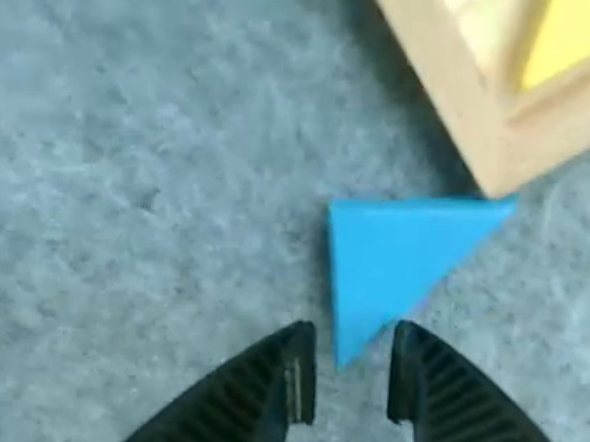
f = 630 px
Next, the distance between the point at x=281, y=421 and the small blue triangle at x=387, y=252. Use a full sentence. The distance of the point at x=281, y=421 from the small blue triangle at x=387, y=252 is about 35 mm.
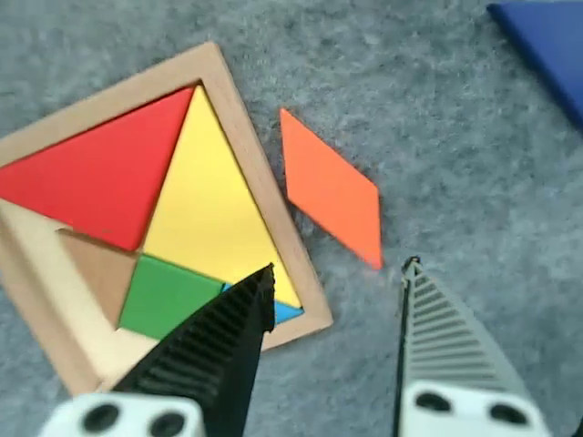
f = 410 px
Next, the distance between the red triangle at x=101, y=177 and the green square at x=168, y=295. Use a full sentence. The distance of the red triangle at x=101, y=177 from the green square at x=168, y=295 is about 53 mm.
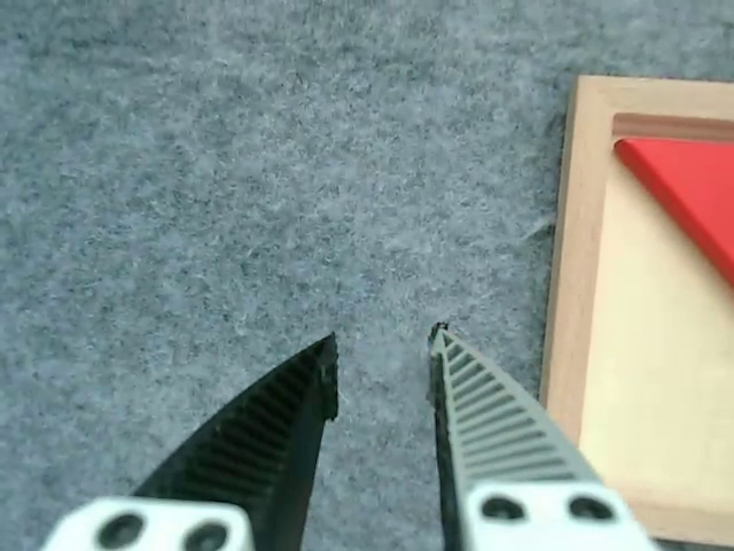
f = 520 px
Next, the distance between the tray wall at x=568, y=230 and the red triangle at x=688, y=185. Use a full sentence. The distance of the tray wall at x=568, y=230 from the red triangle at x=688, y=185 is about 31 mm.
